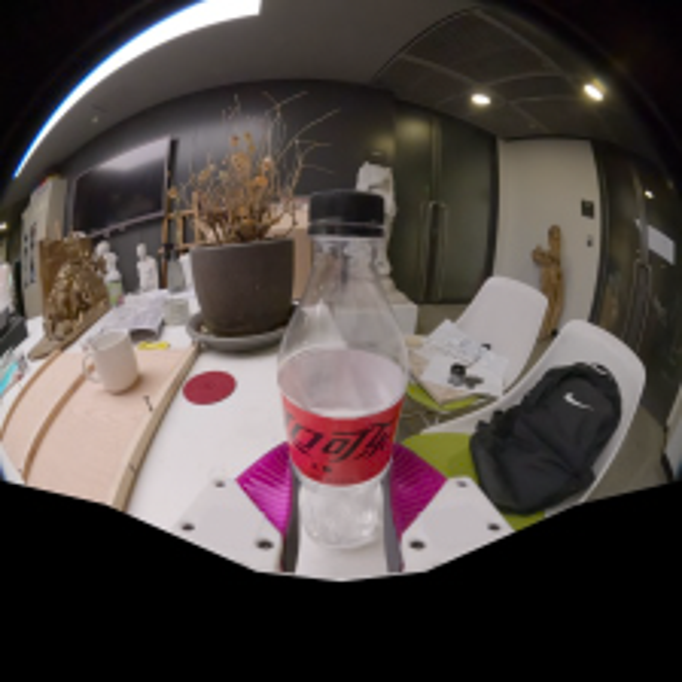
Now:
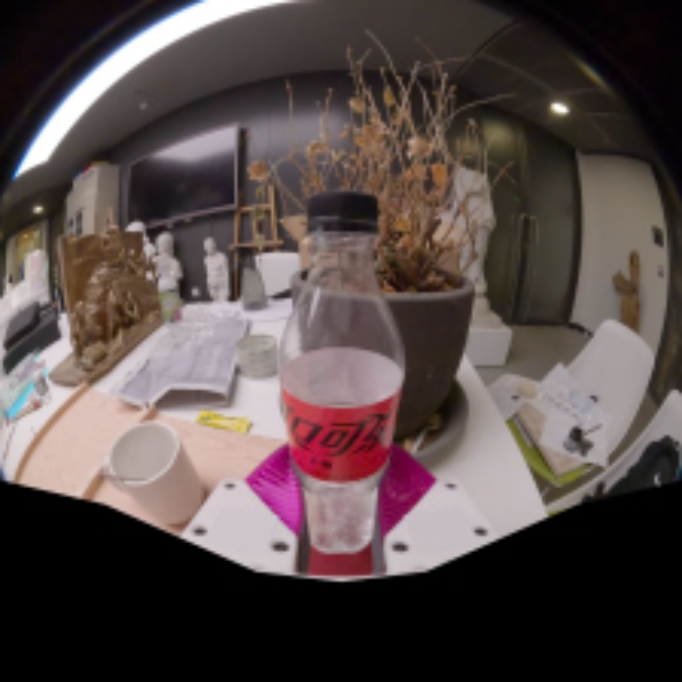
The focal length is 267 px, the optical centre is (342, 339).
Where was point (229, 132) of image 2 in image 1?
[162, 143]
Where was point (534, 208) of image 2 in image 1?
[445, 196]
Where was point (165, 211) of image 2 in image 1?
[103, 221]
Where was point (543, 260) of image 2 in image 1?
[454, 243]
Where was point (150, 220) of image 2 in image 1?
[91, 230]
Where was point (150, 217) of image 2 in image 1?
[91, 228]
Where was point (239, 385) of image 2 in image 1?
[164, 330]
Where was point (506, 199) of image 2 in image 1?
[415, 189]
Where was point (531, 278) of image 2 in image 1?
[442, 260]
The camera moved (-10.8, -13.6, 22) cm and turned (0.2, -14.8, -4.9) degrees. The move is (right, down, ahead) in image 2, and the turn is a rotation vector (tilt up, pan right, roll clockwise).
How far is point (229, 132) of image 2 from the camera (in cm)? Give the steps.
In image 1: (162, 143)
Lens distortion: too large to triangulate
Depth by eye: about 169.0 cm
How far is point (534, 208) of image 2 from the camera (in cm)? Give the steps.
In image 1: (445, 196)
Lens distortion: too large to triangulate
Depth by eye: about 213.6 cm
